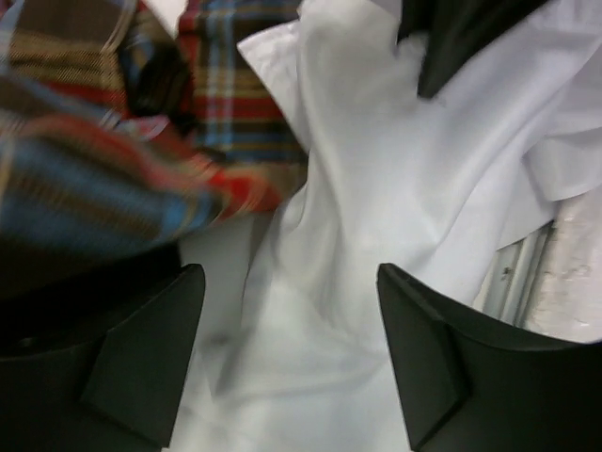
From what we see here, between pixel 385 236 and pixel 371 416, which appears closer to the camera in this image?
pixel 385 236

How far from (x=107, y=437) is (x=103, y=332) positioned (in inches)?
0.87

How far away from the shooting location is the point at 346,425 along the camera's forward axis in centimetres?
27.3

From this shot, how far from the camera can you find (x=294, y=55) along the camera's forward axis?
0.730 feet

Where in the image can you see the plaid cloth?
(103, 160)

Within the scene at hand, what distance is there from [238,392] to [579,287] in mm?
269

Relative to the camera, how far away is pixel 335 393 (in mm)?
276

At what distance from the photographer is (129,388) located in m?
0.087

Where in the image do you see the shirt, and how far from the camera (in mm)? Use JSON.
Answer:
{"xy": [376, 188], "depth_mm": 215}

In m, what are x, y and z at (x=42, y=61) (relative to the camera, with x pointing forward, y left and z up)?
(0.190, 0.137, 0.089)

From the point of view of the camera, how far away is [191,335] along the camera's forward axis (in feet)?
0.445

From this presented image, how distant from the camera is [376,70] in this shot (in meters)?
0.203

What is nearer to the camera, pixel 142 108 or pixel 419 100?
pixel 419 100

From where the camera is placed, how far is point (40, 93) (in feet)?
0.555

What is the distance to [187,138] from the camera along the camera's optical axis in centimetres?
30.0

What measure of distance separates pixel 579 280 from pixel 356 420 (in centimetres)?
19.8

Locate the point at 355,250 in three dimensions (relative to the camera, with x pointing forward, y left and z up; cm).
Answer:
(21.3, -3.0, -1.2)

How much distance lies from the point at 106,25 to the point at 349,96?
0.146m

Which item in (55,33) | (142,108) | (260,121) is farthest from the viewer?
(260,121)
